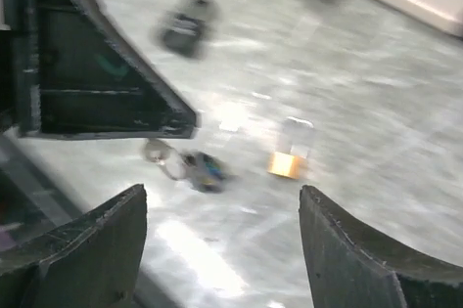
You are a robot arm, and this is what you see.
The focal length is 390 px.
Distance from the claw tips to the brass padlock is estimated at 11.7 inches.
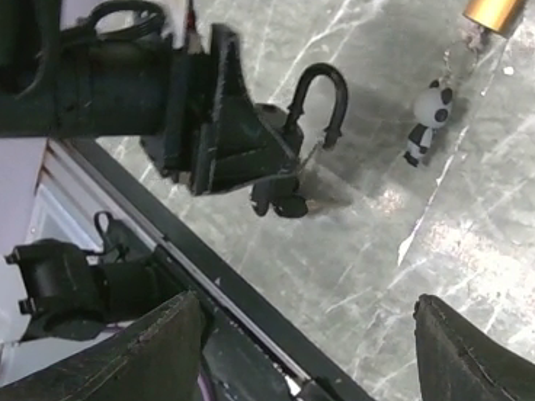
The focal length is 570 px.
Distance from the claw tips to the panda charm is estimated at 10.3 inches.
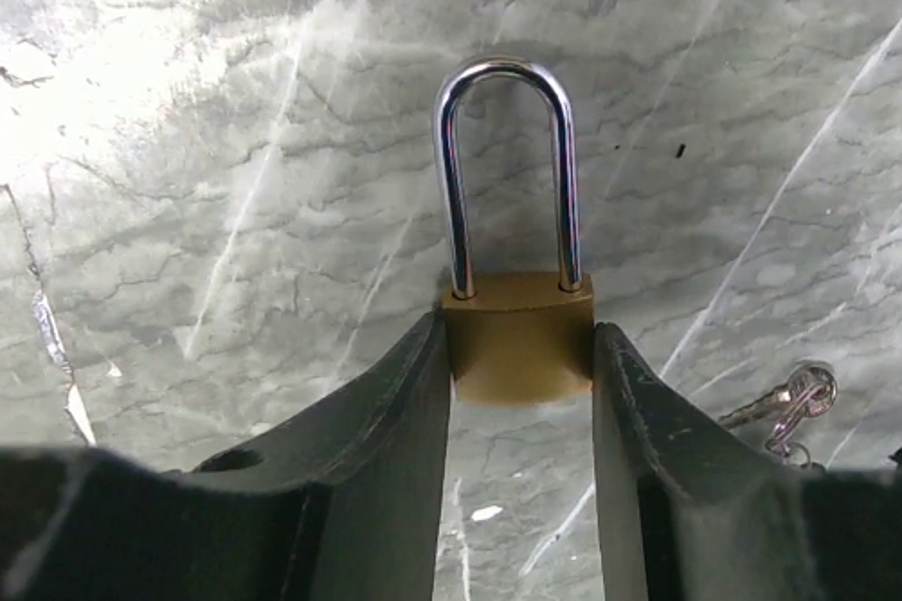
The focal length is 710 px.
Distance from the claw tips to the steel shackle is estimated at 2.2 inches.
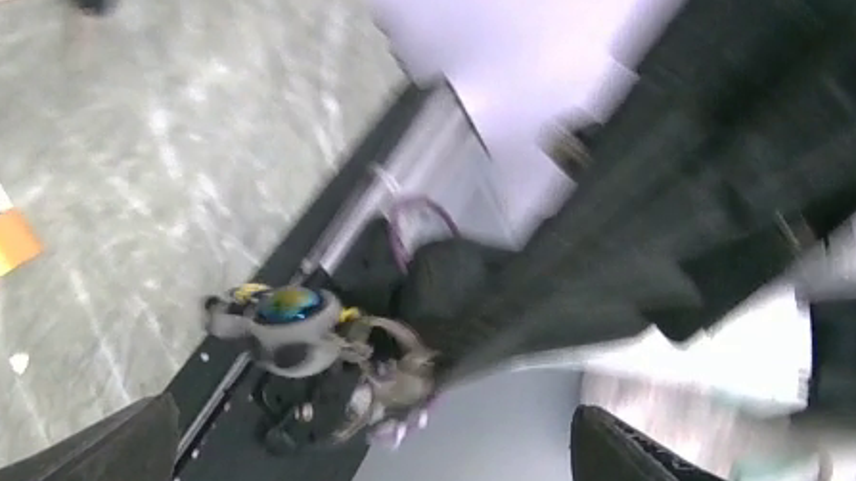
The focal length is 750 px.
Distance from the claw tips to the padlock is estimated at 11.6 inches.
